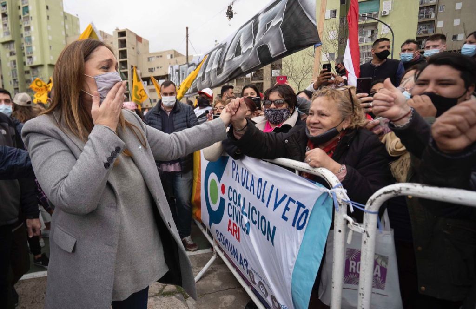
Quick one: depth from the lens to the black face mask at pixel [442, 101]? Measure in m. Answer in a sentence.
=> In camera coordinates, the black face mask at pixel [442, 101] has a depth of 1.10m.
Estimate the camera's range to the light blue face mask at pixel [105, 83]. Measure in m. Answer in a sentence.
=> From the viewpoint of this photo, the light blue face mask at pixel [105, 83] is 1.18m away.
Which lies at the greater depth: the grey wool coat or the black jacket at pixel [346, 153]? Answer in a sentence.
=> Of the grey wool coat and the black jacket at pixel [346, 153], the more remote from the camera is the black jacket.
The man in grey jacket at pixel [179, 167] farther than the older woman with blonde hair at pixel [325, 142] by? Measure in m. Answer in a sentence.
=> Measured from the camera, the man in grey jacket at pixel [179, 167] sits behind the older woman with blonde hair at pixel [325, 142] by 1.38m.
